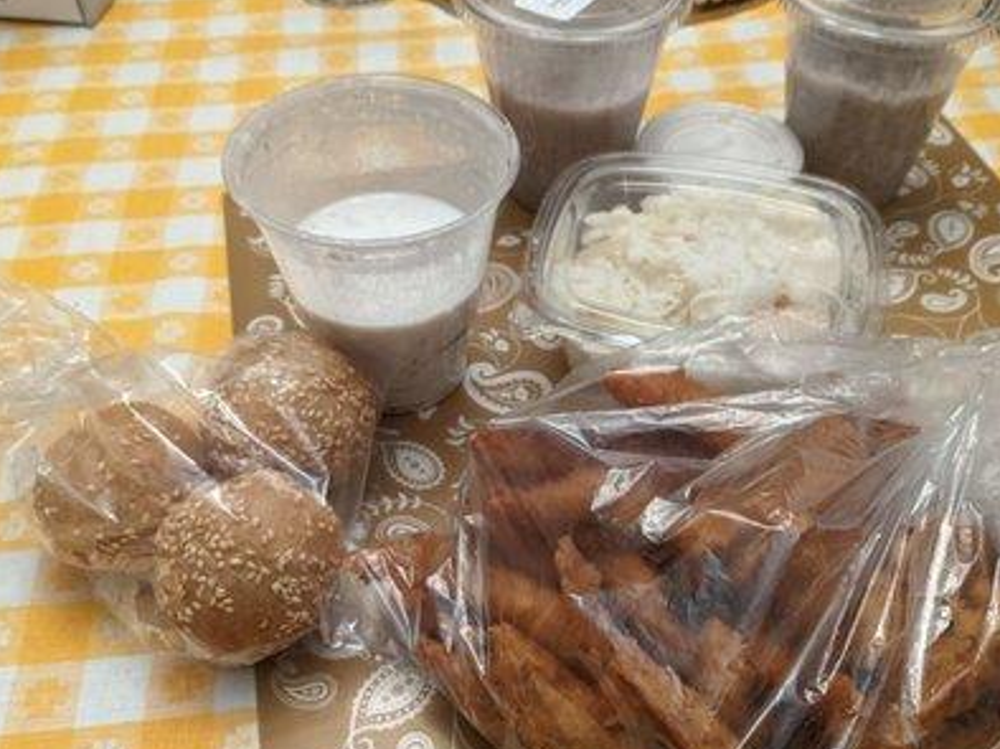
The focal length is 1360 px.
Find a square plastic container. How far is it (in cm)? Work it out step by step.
Pixel: (699, 184)
Edge pixels: (531, 250), (879, 237)
Size in the image = √((879 - 531)² + (250 - 237)²) = 348 px
True size ≈ 13.3 cm
Depth = focal length · true size / size in the image = 1360 · 13.3 / 348 = 52.0 cm
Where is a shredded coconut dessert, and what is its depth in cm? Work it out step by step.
Pixel: (704, 257)
Edge pixels: (559, 265), (841, 255)
Size in the image = √((841 - 559)² + (265 - 255)²) = 282 px
True size ≈ 10.4 cm
Depth = focal length · true size / size in the image = 1360 · 10.4 / 282 = 50.2 cm
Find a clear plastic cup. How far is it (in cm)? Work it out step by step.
Pixel: (379, 217)
Edge pixels: (333, 79), (437, 399)
Size in the image = √((437 - 333)² + (399 - 79)²) = 336 px
True size ≈ 12.4 cm
Depth = focal length · true size / size in the image = 1360 · 12.4 / 336 = 50.2 cm
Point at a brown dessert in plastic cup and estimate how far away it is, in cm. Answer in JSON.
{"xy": [874, 67], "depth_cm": 55.8}
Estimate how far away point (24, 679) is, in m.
0.433
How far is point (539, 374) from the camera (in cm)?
52.8
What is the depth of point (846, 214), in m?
0.524
